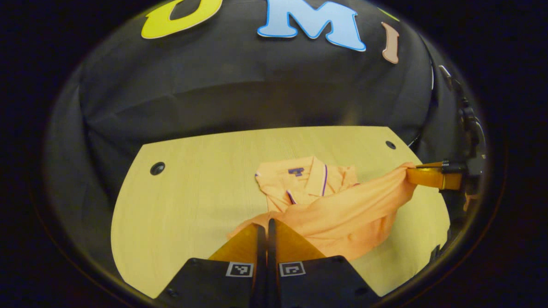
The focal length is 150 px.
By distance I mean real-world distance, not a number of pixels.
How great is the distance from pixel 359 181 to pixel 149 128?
29.81 inches

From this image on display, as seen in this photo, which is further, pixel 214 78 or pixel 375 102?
pixel 375 102

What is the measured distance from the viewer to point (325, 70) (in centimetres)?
41.8

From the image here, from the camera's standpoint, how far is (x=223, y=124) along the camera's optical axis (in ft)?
1.61

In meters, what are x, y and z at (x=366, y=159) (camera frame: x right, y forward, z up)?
(0.313, 0.430, -0.019)

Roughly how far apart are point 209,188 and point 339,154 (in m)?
0.40

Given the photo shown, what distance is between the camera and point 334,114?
54.9 cm

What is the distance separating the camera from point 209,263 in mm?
55

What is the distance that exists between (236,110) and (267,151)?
19.0 centimetres

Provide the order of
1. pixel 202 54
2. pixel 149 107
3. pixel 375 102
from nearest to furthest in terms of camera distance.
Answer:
pixel 202 54 < pixel 149 107 < pixel 375 102

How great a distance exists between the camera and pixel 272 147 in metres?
0.46

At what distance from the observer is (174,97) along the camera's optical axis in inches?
14.91

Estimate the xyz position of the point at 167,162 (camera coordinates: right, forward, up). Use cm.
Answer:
(-34.2, 38.5, -2.8)

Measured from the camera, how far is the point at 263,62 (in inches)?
14.57

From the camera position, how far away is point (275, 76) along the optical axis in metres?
0.41

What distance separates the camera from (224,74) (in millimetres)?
373

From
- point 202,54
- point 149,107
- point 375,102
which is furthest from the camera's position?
point 375,102

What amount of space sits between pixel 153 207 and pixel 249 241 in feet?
1.13

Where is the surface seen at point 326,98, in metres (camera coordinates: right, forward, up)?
(0.199, 0.495, 0.237)

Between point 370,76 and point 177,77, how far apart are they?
718 mm

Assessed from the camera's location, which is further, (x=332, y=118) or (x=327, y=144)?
(x=332, y=118)

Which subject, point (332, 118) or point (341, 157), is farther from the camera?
point (332, 118)

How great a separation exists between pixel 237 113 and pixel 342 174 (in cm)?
39.3
